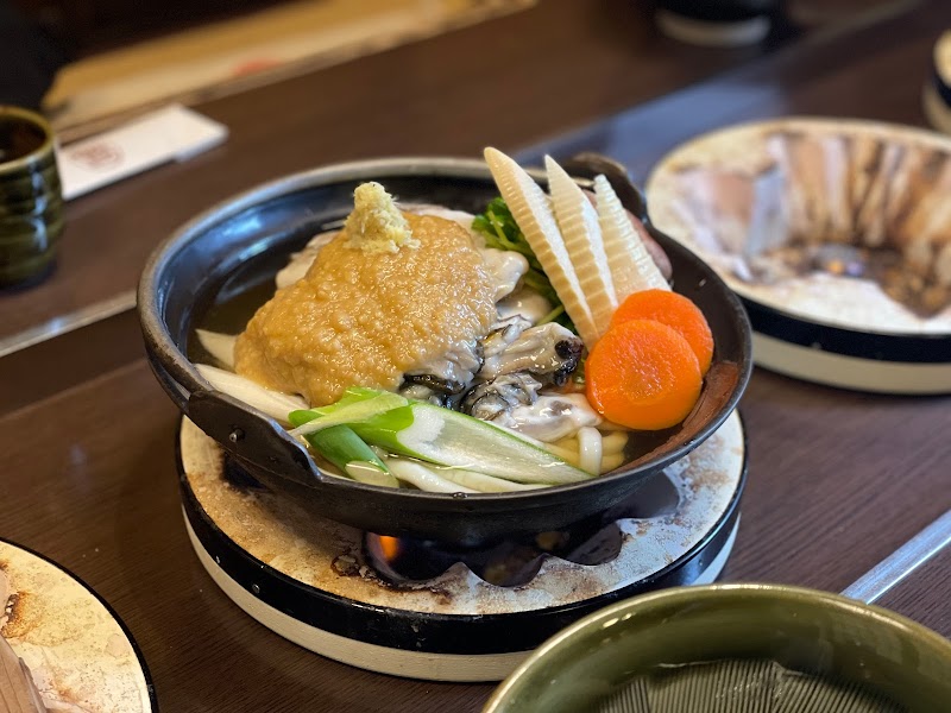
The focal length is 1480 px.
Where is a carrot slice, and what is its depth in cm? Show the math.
Location: (642, 376)
Opposite edges: (587, 358), (699, 393)
Apparent size = sqrt((699 - 587)^2 + (393 - 358)^2) = 117 px
True size ≈ 4.0 cm
Depth = focal length * true size / apparent size = 1480 * 4.0 / 117 = 50.6 cm
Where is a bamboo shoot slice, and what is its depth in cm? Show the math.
Location: (542, 238)
Opposite edges: (490, 147), (594, 340)
Apparent size = sqrt((594 - 490)^2 + (340 - 147)^2) = 219 px
True size ≈ 7.9 cm
Depth = focal length * true size / apparent size = 1480 * 7.9 / 219 = 53.4 cm
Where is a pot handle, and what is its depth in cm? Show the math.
Location: (252, 437)
Opposite edges: (189, 397), (323, 481)
Apparent size = sqrt((323 - 189)^2 + (481 - 397)^2) = 158 px
True size ≈ 4.8 cm
Depth = focal length * true size / apparent size = 1480 * 4.8 / 158 = 45.0 cm
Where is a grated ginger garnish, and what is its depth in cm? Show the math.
Location: (377, 221)
Opposite edges: (354, 190), (397, 250)
Apparent size = sqrt((397 - 354)^2 + (250 - 190)^2) = 74 px
True size ≈ 2.5 cm
Depth = focal length * true size / apparent size = 1480 * 2.5 / 74 = 50.0 cm
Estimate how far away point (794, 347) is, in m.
0.63
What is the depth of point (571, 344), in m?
0.51
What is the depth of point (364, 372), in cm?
48.5
